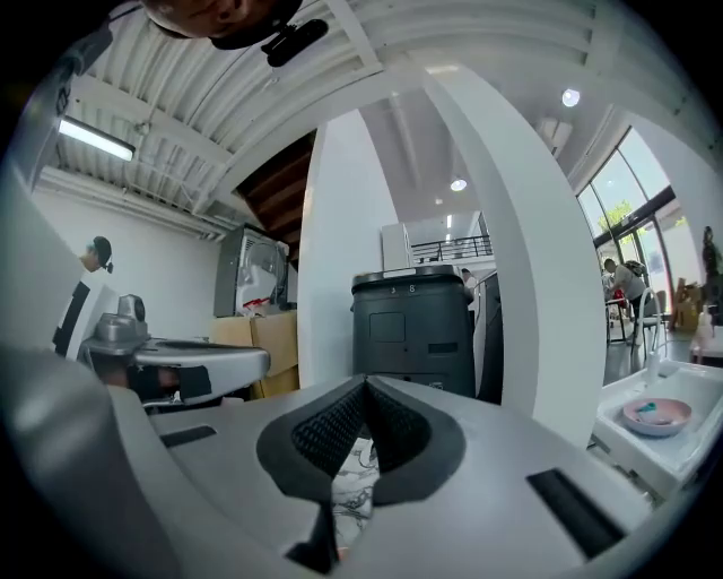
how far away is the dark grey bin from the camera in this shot around 68.7 cm
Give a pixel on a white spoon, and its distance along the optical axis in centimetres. not in the image
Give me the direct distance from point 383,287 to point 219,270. around 183.7 cm
